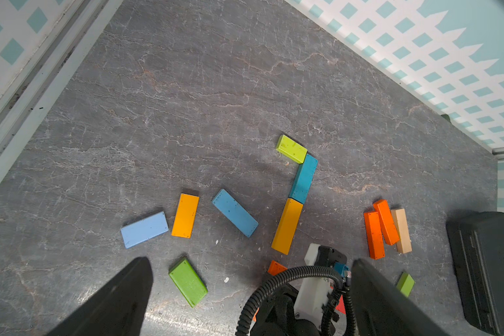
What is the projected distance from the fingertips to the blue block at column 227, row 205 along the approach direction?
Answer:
22.5 cm
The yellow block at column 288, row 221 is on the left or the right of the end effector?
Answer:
right
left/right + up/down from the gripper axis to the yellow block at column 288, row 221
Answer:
right by 7.3 cm and down by 20.9 cm
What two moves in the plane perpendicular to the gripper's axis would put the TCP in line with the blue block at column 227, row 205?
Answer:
left by 3.6 cm and down by 16.0 cm
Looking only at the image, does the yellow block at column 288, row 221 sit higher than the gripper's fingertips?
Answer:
yes
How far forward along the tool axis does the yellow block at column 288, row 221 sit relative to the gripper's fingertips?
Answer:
24.0 cm
